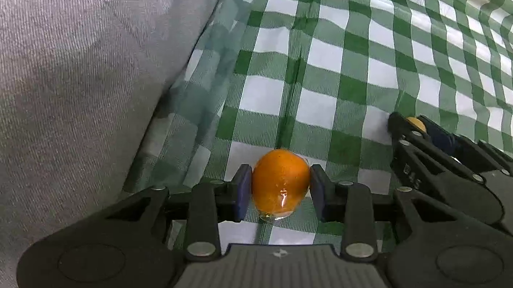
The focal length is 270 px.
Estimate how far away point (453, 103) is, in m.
0.264
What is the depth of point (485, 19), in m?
0.356
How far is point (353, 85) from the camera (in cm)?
24.3
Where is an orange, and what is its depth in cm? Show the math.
Pixel: (280, 178)
Endpoints: (262, 213), (294, 154)
Size in pixels = sqrt((294 - 262)^2 + (213 - 154)^2) = 67 px
Actual size: about 3.6 cm
Depth = focal length * actual size / size in pixels = 270 * 3.6 / 67 = 14.5 cm
